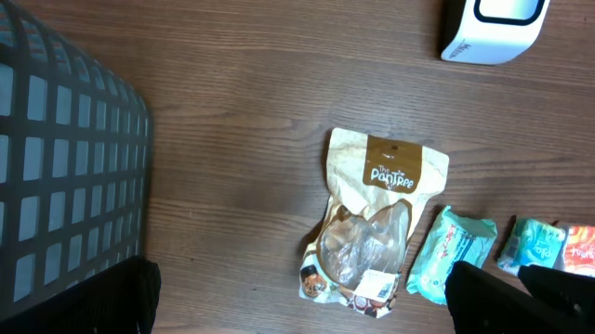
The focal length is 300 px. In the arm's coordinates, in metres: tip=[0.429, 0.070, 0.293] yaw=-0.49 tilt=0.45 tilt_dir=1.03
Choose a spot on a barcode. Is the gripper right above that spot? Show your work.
Barcode: at (385, 291)
Going straight down, the gripper lands at: (291, 192)
Offset right in the picture: about 0.117 m
Offset up in the picture: about -0.120 m
Picture right, in the arm's axes = (cos(yaw), sin(yaw)) = (cos(-0.49), sin(-0.49)) = (0.882, -0.471)
Picture up, in the arm's axes = (-sin(yaw), cos(yaw)) = (0.471, 0.882)
Move = offset right * picture right + offset up * picture up = 0.117 * (0.882, -0.471) + (-0.120) * (0.471, 0.882) = (0.047, -0.161) m
New position = tip + move = (0.429, 0.070) + (0.047, -0.161) = (0.476, -0.091) m
Distance to move = sqrt(0.047^2 + (-0.161)^2) = 0.168 m
Lined up (within 0.02 m)? 0.168 >= 0.02, so no
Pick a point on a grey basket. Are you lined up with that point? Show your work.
Grey basket: at (75, 117)
Going straight down, the gripper lands at: (291, 192)
Offset right in the picture: about -0.157 m
Offset up in the picture: about 0.067 m
Picture right, in the arm's axes = (cos(yaw), sin(yaw)) = (cos(-0.49), sin(-0.49)) = (0.882, -0.471)
Picture up, in the arm's axes = (-sin(yaw), cos(yaw)) = (0.471, 0.882)
Move = offset right * picture right + offset up * picture up = -0.157 * (0.882, -0.471) + 0.067 * (0.471, 0.882) = (-0.107, 0.133) m
New position = tip + move = (0.429, 0.070) + (-0.107, 0.133) = (0.322, 0.203) m
Distance to move = sqrt((-0.107)^2 + 0.133^2) = 0.171 m
Lined up (within 0.02 m)? 0.171 >= 0.02, so no
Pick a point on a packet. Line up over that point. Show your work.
Packet: at (385, 173)
Going straight down, the gripper lands at: (291, 192)
Offset right in the picture: about 0.108 m
Offset up in the picture: about 0.028 m
Picture right, in the arm's axes = (cos(yaw), sin(yaw)) = (cos(-0.49), sin(-0.49)) = (0.882, -0.471)
Picture up, in the arm's axes = (-sin(yaw), cos(yaw)) = (0.471, 0.882)
Move = offset right * picture right + offset up * picture up = 0.108 * (0.882, -0.471) + 0.028 * (0.471, 0.882) = (0.108, -0.026) m
New position = tip + move = (0.429, 0.070) + (0.108, -0.026) = (0.537, 0.044) m
Distance to move = sqrt(0.108^2 + (-0.026)^2) = 0.111 m
Lined up already (within 0.02 m)? 0.111 >= 0.02, so no
